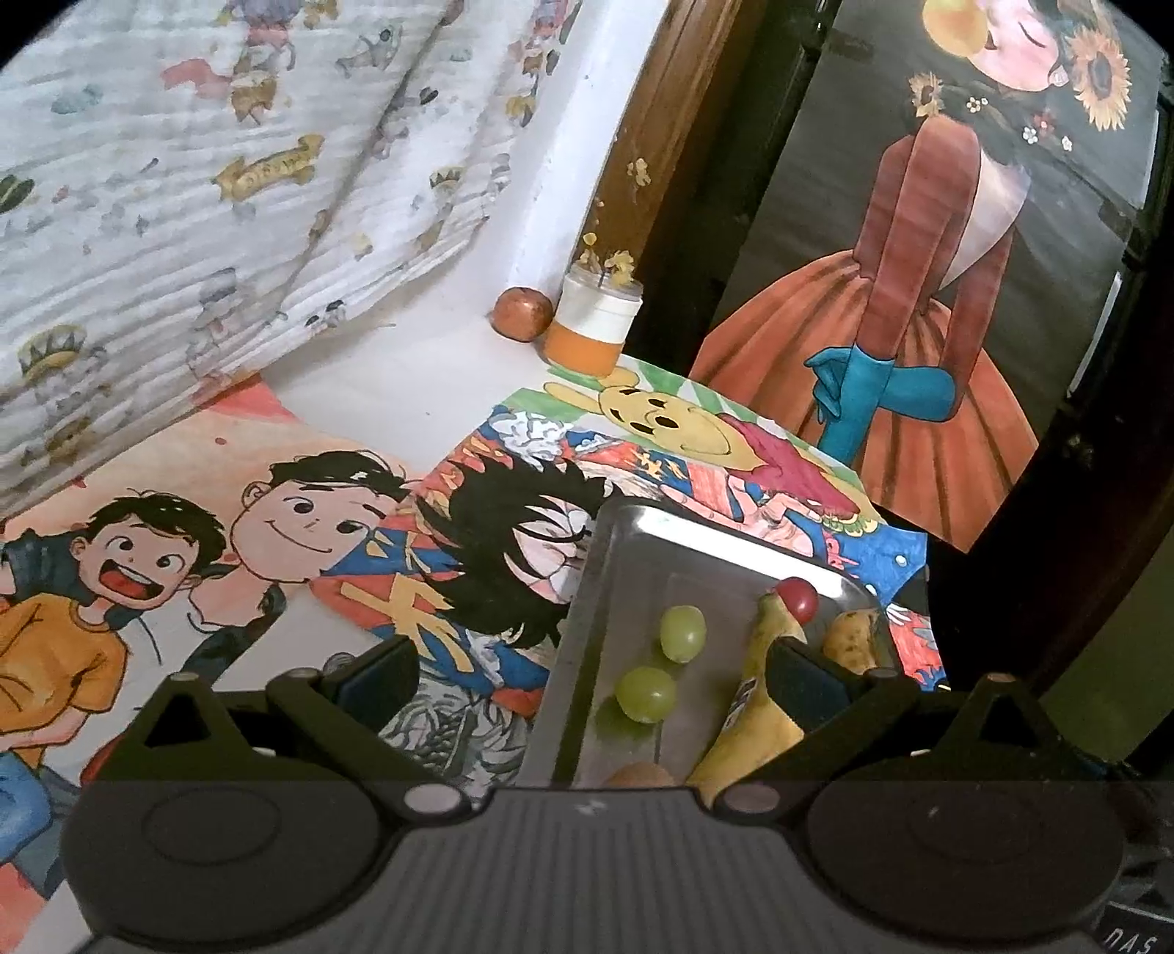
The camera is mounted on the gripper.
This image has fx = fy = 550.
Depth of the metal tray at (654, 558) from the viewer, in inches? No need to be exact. 13 in
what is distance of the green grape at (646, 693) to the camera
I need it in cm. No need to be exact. 21 cm
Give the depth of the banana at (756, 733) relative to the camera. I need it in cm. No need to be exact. 19 cm
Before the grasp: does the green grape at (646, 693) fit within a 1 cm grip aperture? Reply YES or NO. NO
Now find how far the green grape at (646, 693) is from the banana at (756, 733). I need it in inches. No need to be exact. 2 in
